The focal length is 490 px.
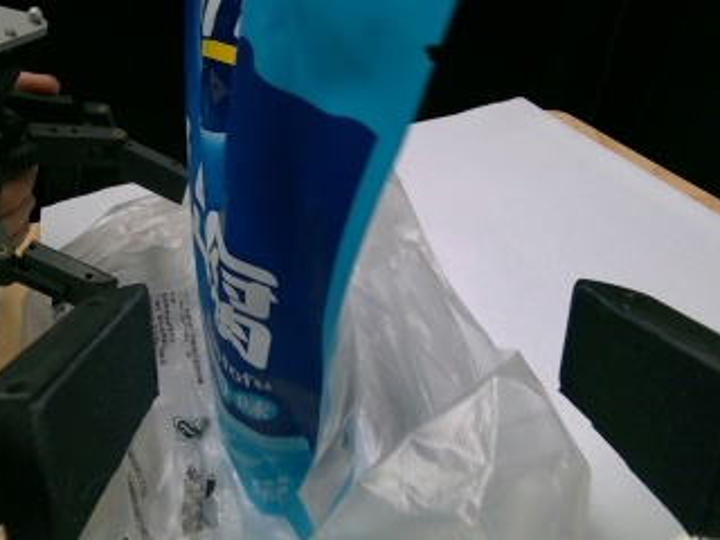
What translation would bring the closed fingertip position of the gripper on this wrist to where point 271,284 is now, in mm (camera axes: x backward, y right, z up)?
(-2, -20, 3)

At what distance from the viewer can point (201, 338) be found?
288 millimetres

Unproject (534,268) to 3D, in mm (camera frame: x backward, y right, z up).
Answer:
(-356, 122, 1)

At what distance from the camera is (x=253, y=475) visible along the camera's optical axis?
0.636 feet

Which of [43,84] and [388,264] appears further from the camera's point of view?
[388,264]

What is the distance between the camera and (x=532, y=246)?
37.4 centimetres

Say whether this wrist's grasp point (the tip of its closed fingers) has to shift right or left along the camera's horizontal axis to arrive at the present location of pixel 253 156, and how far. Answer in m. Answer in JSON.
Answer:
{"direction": "left", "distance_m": 0.020}

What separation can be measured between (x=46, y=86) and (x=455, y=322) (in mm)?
277

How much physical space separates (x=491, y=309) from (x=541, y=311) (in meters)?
0.032

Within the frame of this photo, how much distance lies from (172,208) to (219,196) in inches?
8.94

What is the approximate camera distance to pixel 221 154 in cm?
12.4

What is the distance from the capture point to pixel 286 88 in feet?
0.276

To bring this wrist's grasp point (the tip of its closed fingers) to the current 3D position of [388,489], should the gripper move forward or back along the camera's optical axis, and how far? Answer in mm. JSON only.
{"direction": "forward", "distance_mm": 26}

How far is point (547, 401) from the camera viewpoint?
158mm

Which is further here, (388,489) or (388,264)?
(388,264)

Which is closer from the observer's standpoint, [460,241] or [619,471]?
[619,471]

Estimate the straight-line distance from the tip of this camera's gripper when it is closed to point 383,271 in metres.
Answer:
0.227

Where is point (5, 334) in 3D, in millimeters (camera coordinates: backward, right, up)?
(-310, -240, -44)

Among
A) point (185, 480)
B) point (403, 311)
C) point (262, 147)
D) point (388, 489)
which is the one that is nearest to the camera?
point (262, 147)

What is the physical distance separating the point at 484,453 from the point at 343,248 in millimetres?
92

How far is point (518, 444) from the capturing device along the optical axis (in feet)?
0.492

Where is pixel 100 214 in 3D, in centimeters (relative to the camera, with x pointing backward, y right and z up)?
(-36.9, -20.5, 4.4)

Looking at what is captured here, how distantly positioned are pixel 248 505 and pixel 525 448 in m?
0.133

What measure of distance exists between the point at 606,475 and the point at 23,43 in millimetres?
341

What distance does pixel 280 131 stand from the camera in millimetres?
90

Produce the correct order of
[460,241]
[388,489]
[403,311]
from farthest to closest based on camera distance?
1. [460,241]
2. [403,311]
3. [388,489]

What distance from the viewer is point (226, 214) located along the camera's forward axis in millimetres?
112
